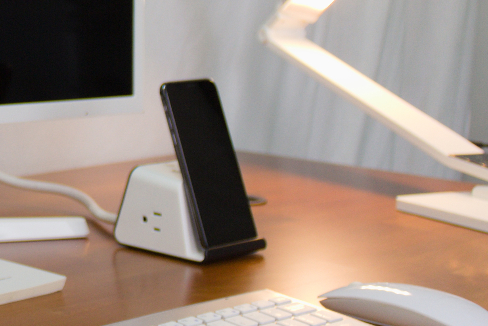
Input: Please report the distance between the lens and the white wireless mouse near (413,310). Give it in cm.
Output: It's roughly 69.8cm from the lens.
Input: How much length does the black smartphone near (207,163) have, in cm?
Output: Estimated 13.1cm.
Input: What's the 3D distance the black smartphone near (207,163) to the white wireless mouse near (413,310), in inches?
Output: It's about 9.6in.
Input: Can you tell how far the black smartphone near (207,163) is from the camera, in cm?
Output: Looks like 87.6cm.
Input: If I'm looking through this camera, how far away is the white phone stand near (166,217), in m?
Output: 0.865m, roughly.
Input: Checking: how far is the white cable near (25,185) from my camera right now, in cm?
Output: 101.8cm, roughly.
